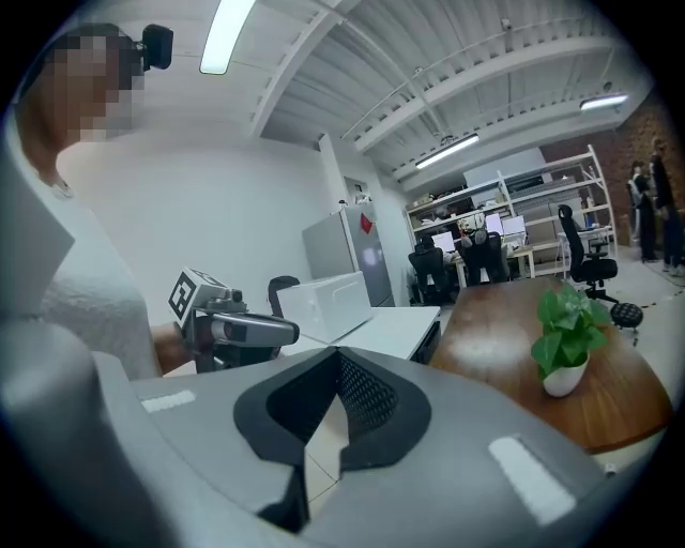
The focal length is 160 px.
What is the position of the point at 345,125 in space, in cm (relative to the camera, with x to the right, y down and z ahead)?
(8.9, -203.5, 185.0)

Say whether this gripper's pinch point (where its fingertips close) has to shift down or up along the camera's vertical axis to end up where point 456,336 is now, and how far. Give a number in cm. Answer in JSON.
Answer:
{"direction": "down", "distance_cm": 17.8}

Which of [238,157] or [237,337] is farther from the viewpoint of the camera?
[238,157]

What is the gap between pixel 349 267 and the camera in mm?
1259

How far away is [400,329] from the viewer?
625 mm

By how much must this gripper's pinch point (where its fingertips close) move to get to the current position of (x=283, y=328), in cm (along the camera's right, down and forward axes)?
(-5.5, 1.1, 6.5)

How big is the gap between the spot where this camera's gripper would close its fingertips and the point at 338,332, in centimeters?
59.4

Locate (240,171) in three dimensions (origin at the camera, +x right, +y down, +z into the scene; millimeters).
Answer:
(-963, -969, 1315)

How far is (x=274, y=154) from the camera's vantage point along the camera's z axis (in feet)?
5.21

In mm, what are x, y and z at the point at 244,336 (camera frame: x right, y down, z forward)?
(-103, 72, 157)

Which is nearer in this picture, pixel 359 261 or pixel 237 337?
pixel 237 337

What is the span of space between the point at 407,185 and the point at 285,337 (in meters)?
4.47

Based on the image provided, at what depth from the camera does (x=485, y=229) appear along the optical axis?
131.4 cm

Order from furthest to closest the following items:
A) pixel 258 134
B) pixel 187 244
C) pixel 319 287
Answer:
1. pixel 258 134
2. pixel 187 244
3. pixel 319 287

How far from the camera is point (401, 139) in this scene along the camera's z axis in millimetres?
2323

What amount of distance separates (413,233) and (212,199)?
11.370 feet

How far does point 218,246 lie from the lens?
1.14 m

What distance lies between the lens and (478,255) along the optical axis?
146.0 cm

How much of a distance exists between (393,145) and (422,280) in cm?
245.1

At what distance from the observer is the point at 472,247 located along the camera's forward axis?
57.82 inches

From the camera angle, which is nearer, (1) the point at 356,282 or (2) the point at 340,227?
(1) the point at 356,282

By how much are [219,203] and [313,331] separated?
1.33 meters

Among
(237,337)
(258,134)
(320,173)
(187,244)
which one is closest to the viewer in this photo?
(237,337)

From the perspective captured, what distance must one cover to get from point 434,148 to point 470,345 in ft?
12.74

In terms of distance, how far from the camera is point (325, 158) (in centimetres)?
200.6

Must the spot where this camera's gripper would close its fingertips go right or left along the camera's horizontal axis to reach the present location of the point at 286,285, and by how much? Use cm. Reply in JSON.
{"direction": "left", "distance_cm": 38.4}

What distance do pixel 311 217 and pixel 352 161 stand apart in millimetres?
1190
